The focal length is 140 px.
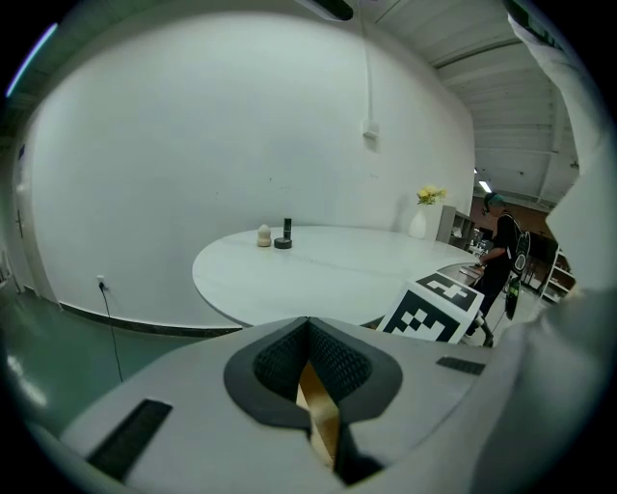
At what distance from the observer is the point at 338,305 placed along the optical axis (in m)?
0.197

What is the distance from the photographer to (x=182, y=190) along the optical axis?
1.761 feet

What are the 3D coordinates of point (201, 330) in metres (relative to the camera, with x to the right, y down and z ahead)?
(-0.739, 0.572, 0.786)

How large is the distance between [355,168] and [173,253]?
1.103m

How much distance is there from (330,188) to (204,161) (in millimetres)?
638

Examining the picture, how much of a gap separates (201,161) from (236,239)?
0.460 m

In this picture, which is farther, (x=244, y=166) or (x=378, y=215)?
(x=378, y=215)

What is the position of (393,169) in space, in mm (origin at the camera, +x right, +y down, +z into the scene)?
(570, -523, 824)

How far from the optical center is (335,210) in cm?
79.8

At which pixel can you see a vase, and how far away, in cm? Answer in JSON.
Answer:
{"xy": [422, 220], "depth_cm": 71.9}

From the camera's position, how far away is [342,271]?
0.973 feet

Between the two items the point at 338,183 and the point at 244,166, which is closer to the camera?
the point at 244,166

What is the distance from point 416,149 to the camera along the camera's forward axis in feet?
2.721

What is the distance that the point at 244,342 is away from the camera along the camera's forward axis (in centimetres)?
6.6

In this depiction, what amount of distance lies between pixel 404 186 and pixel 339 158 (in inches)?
21.71

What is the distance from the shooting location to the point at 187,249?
625 mm

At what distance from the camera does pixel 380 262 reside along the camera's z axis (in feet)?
1.172

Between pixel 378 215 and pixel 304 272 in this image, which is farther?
pixel 378 215
